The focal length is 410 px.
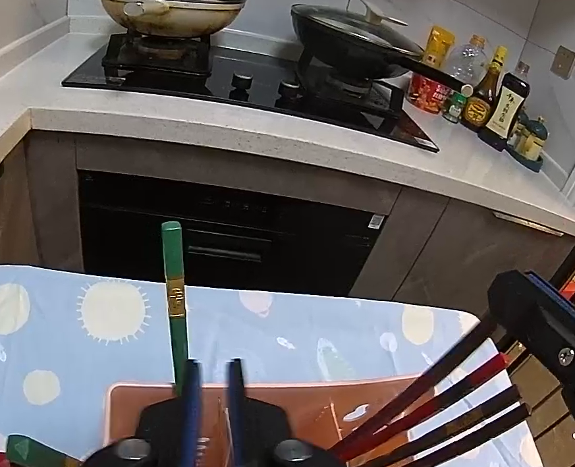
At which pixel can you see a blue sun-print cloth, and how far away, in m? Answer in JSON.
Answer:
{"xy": [2, 352], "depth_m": 0.279}

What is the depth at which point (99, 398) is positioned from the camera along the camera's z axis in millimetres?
284

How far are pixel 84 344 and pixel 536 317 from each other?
1.108 ft

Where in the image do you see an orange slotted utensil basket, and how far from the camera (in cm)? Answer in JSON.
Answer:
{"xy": [124, 417], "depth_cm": 16.2}

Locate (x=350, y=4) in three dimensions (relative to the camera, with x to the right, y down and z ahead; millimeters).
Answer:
(206, -653, 1028)

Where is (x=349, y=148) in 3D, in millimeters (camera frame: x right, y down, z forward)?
(108, -144, 676)

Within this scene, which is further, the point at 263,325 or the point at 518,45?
the point at 518,45

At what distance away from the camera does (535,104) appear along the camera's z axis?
1096 mm

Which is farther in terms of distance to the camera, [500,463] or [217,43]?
[217,43]

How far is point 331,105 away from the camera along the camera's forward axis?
0.819m

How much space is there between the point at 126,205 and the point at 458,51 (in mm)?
1095

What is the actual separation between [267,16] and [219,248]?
688mm

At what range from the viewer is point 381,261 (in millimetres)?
860

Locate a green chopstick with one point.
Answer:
(174, 292)

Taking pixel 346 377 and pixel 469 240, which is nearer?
pixel 346 377

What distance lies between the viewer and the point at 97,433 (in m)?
0.259

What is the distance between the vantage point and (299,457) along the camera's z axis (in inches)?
2.90

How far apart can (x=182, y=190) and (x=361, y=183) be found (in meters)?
0.320

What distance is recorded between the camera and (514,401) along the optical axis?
145 mm

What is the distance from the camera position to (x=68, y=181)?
25.09 inches
